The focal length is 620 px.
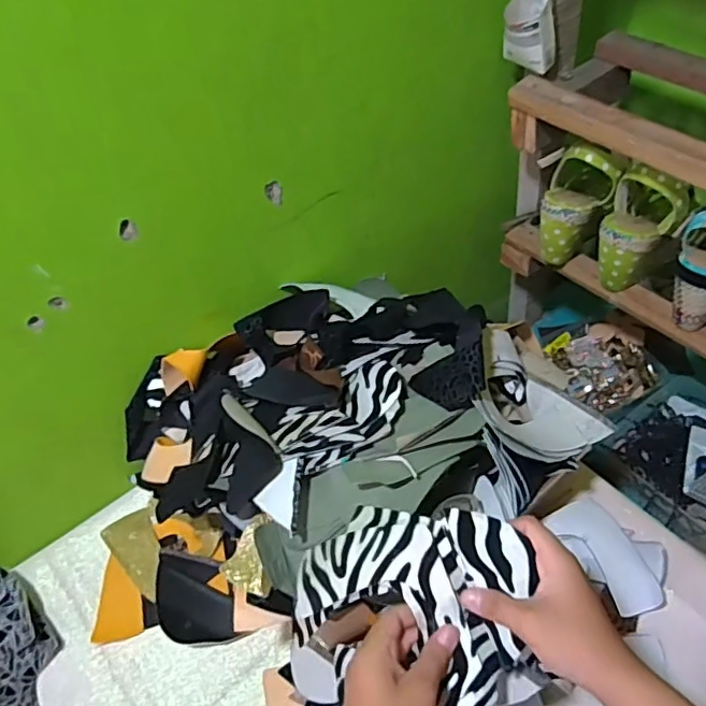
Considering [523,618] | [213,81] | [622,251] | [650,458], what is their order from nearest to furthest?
[523,618] → [213,81] → [622,251] → [650,458]

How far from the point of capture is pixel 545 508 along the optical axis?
670mm

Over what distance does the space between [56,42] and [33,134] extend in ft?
0.230

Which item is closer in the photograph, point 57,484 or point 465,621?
point 465,621

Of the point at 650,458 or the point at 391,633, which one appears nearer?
the point at 391,633

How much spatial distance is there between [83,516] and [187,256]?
0.335 m

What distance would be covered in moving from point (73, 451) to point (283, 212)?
0.345 m

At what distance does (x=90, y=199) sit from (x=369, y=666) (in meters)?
0.438

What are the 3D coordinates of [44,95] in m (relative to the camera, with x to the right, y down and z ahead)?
(-0.227, -0.191, 0.499)

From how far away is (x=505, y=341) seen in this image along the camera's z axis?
622 mm

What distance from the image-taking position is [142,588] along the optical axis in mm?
678

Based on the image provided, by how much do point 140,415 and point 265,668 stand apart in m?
0.298

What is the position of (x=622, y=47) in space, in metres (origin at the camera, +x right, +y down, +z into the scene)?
(0.333, -0.372, 0.736)

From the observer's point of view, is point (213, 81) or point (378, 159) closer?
point (213, 81)

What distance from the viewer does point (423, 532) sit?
17.43 inches

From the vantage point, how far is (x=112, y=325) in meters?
0.632

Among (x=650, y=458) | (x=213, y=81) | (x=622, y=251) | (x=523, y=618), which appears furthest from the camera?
(x=650, y=458)

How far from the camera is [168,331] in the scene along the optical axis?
674 millimetres

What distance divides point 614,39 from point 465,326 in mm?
450

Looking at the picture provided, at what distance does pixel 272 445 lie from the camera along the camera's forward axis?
21.83 inches

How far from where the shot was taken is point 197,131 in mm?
585

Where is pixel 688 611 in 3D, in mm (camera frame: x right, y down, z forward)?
(333, 258, 567)

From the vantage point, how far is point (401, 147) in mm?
746
